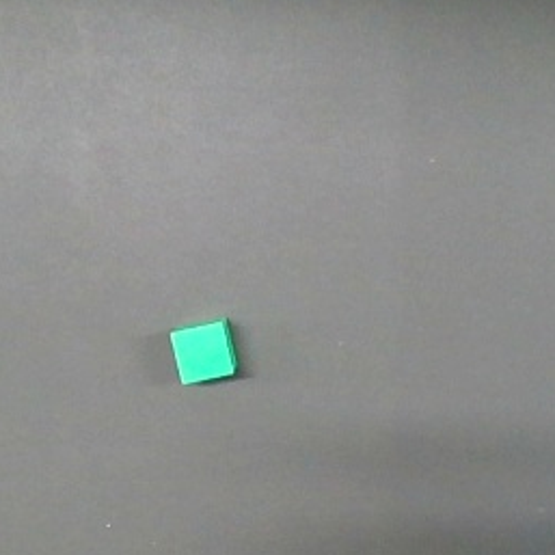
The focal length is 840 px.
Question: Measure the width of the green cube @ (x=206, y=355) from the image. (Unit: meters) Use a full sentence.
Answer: Width-wise, the green cube @ (x=206, y=355) comes in at 0.040 m.

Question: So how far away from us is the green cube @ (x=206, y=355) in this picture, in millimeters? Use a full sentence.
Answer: The green cube @ (x=206, y=355) lies at roughly 566 mm from the camera.

